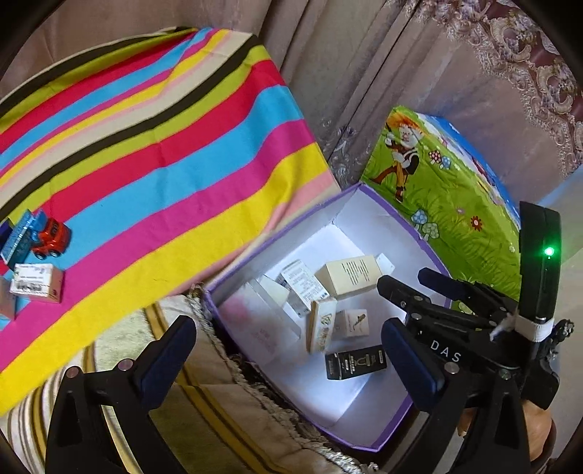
Operator: The surface at [324, 412] — depth?
a. 25.6 cm
b. 50.9 cm
c. 101.1 cm
Robot: a. 25.6 cm
Operator: From the camera, how far is the surface at [328, 143]?
a. 96.5 cm
b. 35.8 cm
c. 58.8 cm
Robot: a. 96.5 cm
Operator: Which one is closer to the lens, the surface at [448, 129] or the surface at [344, 362], in this image?
a. the surface at [448, 129]
b. the surface at [344, 362]
Robot: b. the surface at [344, 362]
